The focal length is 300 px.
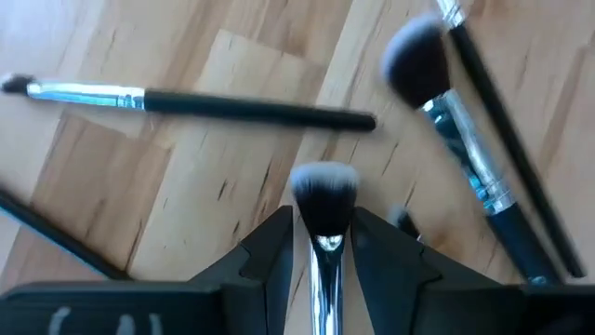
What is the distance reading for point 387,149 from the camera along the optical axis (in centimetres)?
10.0

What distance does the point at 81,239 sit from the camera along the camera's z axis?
3.91 inches

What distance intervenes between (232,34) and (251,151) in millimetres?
39

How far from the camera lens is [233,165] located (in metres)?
0.100

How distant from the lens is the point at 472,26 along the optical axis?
3.93 inches

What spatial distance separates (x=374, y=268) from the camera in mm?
83

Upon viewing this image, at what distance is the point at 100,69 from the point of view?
99mm

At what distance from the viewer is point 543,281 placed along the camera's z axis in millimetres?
96

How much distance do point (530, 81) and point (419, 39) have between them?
0.040 m

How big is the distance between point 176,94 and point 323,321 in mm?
87

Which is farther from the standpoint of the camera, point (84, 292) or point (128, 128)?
point (128, 128)

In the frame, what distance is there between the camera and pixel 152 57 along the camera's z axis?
0.099 m

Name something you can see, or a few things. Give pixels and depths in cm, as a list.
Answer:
- fluffy-tipped brush [324, 201]: 9.4 cm

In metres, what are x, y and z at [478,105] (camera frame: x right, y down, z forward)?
(0.060, -0.022, 0.100)

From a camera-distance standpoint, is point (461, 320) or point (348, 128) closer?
point (461, 320)

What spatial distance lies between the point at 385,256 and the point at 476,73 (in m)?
0.069

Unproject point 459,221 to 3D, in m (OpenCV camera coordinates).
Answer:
(0.054, 0.017, 0.101)
